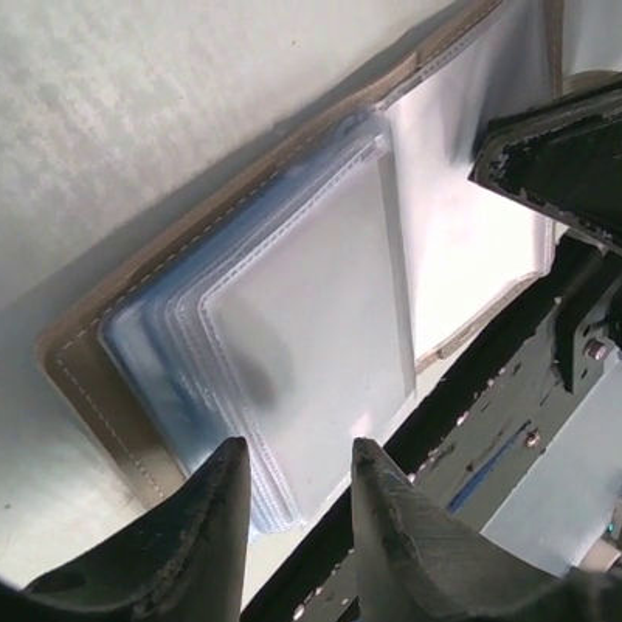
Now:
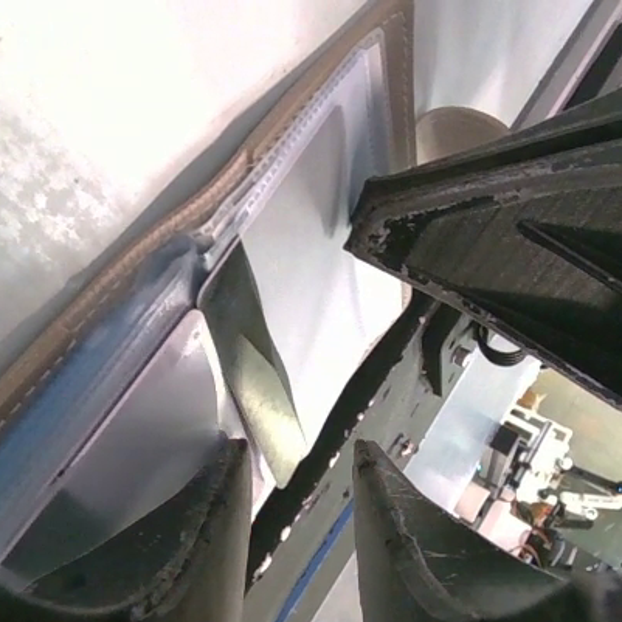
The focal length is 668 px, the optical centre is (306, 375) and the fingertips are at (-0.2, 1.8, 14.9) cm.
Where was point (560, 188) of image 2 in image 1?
out of view
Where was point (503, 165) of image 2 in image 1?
[613, 89]
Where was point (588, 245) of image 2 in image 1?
out of view
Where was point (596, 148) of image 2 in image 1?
out of view
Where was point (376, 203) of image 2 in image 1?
[495, 134]
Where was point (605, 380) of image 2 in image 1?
out of view
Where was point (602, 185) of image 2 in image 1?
out of view
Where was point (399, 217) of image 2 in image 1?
[516, 143]
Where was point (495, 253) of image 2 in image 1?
[609, 172]
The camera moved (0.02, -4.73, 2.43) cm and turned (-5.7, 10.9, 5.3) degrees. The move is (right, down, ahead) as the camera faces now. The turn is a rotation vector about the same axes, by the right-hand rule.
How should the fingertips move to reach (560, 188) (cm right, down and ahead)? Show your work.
Same point in image 1: out of view, so can't triangulate
Estimated depth ≈ 13.7 cm
Right of the camera = (x - centre x) × depth / focal length = (560 - 306) × 13.7 / 668 = 5.2 cm
Down from the camera = (y - centre y) × depth / focal length = (188 - 375) × 13.7 / 668 = -3.8 cm
Offset = (right, down, depth) - fingertips = (5.2, -3.8, 13.7) - (-0.2, 1.8, 14.9) = (5.4, -5.6, -1.2) cm
Would closing now pinch that exact spot? no
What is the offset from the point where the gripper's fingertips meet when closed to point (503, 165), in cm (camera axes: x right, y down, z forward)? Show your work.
Same point in image 1: (613, 89)
Lens distortion: small
With the camera's turn undone = (613, 89) rotated by (5.7, -10.9, -5.3) degrees = (451, 6)
Disparity in y = 6 - 165 = -159 px
Pixels from centre = 6 - 375 = -369 px
Depth = (focal length × move down - pixels from centre × move ahead) / disparity = (668 × (-4.73) - (-369) × 2.43) / (-159) = (-3159.64 - (-896.67)) / (-159) = -2262.97 / (-159) = 14.2 cm
Right of the camera = (x - centre x) × depth / focal length = (503 - 306) × 14.2 / 668 = 4.2 cm
Down from the camera = (y - centre y) × depth / focal length = (165 - 375) × 14.2 / 668 = -4.5 cm
Offset = (right, down, depth) - fingertips = (4.2, -4.5, 14.2) - (-0.2, 1.8, 14.9) = (4.4, -6.3, -0.7) cm
Would closing now pinch that exact spot? no
